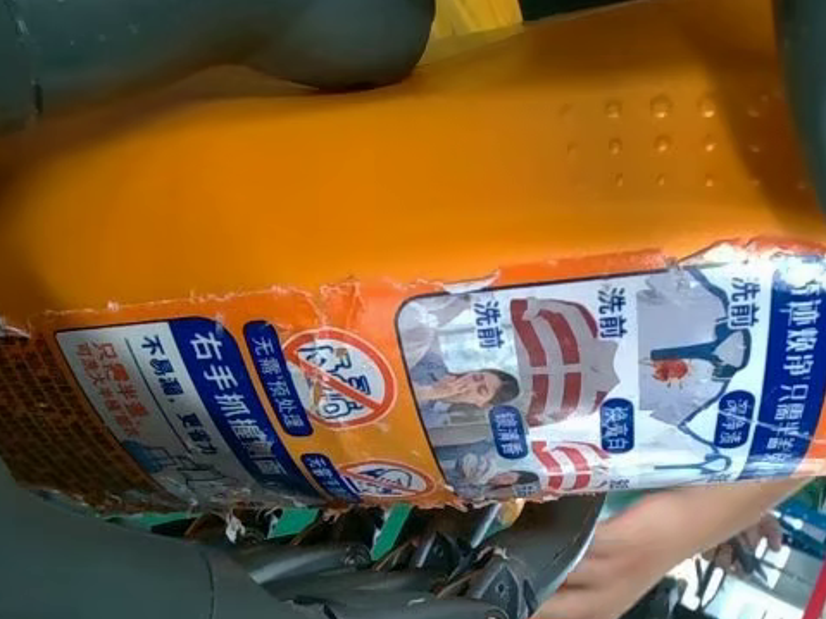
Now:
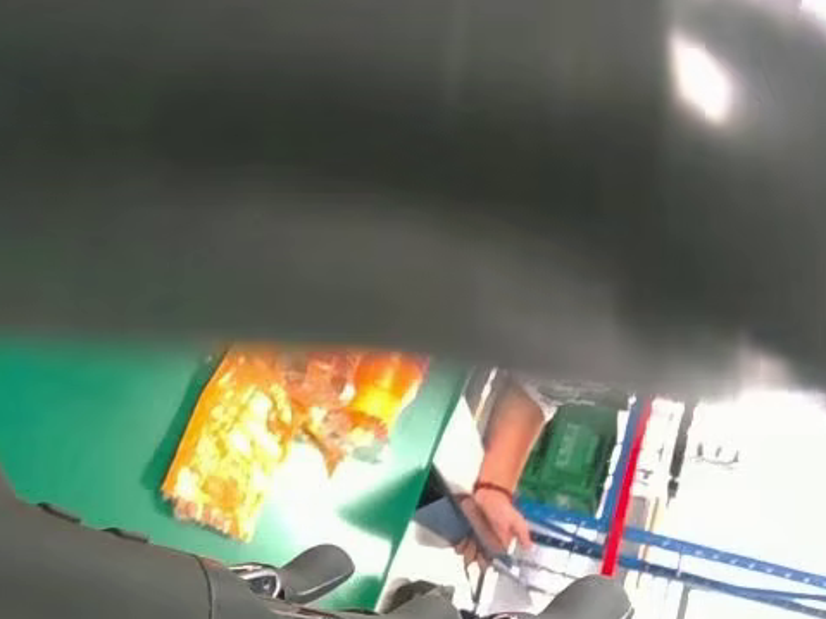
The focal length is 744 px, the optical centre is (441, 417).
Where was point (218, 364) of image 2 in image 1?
hidden
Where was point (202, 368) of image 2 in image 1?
hidden
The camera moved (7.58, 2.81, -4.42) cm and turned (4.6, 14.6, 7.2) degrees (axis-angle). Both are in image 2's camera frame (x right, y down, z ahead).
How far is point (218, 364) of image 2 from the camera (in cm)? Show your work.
In image 1: hidden, so can't triangulate
Depth ≈ 47.8 cm
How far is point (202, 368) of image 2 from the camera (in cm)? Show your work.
In image 1: hidden, so can't triangulate
Depth ≈ 46.9 cm
